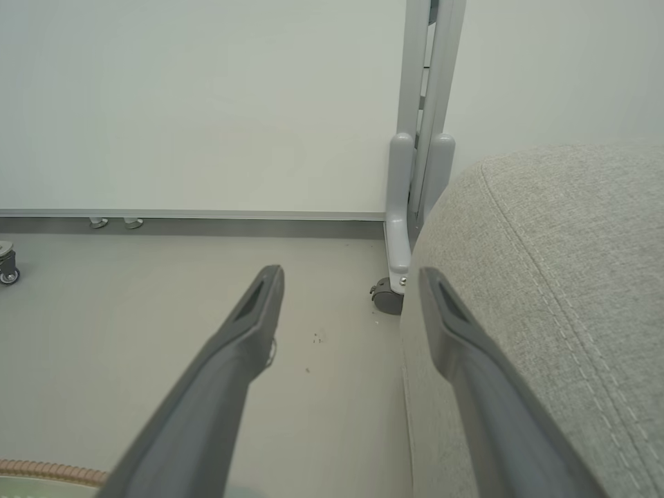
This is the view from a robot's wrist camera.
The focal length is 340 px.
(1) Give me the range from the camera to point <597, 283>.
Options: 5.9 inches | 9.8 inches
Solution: 5.9 inches
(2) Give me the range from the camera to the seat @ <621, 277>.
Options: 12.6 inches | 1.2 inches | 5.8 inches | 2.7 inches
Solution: 5.8 inches
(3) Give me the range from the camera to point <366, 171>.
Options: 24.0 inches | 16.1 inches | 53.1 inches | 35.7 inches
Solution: 24.0 inches
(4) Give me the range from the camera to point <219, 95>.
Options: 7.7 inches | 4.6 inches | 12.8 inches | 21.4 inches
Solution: 21.4 inches
